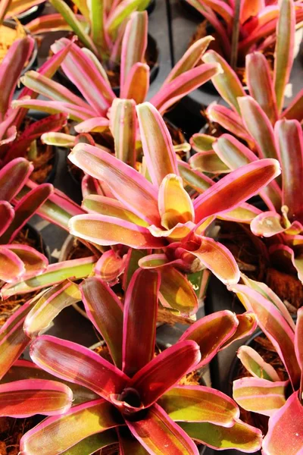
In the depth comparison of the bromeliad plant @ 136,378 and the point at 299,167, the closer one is the bromeliad plant @ 136,378.
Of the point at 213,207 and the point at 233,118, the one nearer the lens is the point at 213,207.
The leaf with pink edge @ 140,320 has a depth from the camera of 725 millimetres.
